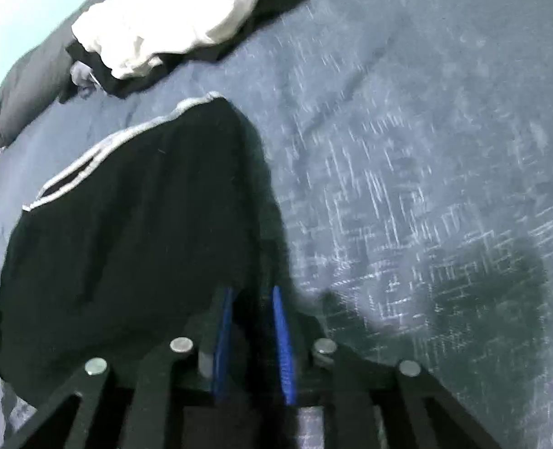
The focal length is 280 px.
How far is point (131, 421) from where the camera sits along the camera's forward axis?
45 mm

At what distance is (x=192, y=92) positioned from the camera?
0.281 meters

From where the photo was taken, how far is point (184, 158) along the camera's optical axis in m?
0.206

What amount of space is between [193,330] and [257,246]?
0.085 m

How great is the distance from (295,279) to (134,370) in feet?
0.346

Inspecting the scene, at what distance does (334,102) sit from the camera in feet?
0.644

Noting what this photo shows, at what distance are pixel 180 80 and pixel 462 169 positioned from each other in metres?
0.328

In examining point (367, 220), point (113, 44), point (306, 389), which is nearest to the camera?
point (306, 389)

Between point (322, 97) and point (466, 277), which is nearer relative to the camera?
point (466, 277)

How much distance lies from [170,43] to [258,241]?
0.322 meters

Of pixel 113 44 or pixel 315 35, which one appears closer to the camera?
pixel 315 35

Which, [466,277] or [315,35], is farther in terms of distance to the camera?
[315,35]

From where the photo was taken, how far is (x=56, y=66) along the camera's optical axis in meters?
0.540

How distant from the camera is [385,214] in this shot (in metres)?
0.151

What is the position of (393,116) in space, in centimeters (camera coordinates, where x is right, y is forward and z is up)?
(8.3, 17.2, 7.4)

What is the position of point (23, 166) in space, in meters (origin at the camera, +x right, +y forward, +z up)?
(-0.686, 0.513, 0.157)

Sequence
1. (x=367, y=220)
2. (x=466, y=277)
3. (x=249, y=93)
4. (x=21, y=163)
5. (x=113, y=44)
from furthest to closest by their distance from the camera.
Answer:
(x=21, y=163)
(x=113, y=44)
(x=249, y=93)
(x=367, y=220)
(x=466, y=277)

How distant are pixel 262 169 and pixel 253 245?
2.36 inches

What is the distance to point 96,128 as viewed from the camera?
0.364m

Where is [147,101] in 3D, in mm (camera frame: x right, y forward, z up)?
(-173, 323, 168)

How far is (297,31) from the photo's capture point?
10.20 inches

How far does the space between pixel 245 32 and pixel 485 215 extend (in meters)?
0.329

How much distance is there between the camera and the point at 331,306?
144 mm
